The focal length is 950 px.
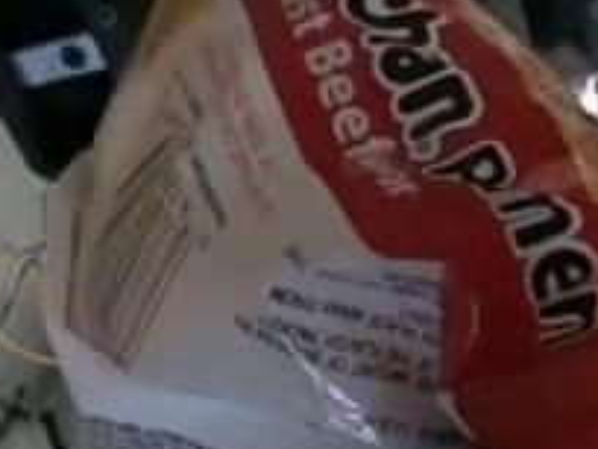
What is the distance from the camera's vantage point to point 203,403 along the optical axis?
4.27 inches

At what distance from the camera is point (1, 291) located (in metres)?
3.062

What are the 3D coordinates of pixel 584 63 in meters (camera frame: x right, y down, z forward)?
(0.067, -0.038, 0.217)

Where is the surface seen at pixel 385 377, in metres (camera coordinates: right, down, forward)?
(0.009, 0.015, 0.095)

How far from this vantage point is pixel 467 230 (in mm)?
94

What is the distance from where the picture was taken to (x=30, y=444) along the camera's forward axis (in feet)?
11.265

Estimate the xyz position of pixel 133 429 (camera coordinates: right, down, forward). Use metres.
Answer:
(-0.019, 0.024, 0.114)

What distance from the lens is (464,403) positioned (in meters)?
0.084

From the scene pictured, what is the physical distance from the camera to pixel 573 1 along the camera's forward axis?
21.2 cm

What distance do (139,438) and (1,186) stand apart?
9.549ft

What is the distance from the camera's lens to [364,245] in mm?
99

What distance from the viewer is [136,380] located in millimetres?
114

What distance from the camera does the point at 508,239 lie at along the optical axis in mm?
92

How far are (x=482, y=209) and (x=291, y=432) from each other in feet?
0.103
